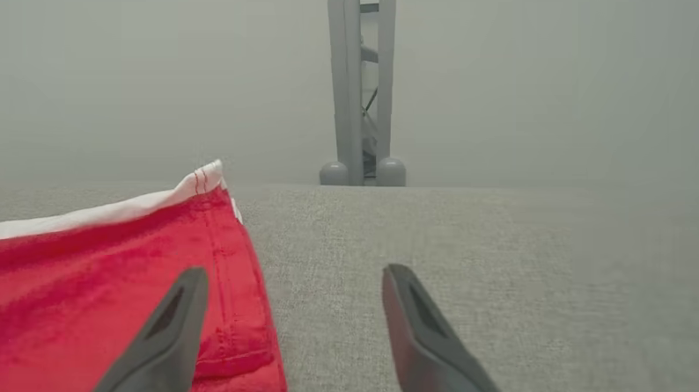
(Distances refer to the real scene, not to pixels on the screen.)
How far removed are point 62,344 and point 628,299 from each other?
29.0cm

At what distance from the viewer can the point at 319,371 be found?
0.191 m

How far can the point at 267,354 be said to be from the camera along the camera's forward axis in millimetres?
185

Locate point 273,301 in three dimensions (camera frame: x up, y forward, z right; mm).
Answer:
(-58, 231, -42)

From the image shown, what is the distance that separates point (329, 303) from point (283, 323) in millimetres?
28

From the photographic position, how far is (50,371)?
183 mm

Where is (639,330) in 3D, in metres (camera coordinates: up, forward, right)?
(-0.064, 0.221, 0.136)

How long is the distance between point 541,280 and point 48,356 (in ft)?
0.853

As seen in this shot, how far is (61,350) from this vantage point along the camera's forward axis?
0.195 m

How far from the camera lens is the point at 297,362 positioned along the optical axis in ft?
0.640

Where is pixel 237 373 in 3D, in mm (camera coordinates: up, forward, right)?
(-76, 176, -47)

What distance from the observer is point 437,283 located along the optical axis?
247 millimetres

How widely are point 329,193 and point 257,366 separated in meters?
0.180

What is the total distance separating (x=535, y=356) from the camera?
0.204 meters

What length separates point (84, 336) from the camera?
200 mm

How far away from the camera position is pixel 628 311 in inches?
9.12
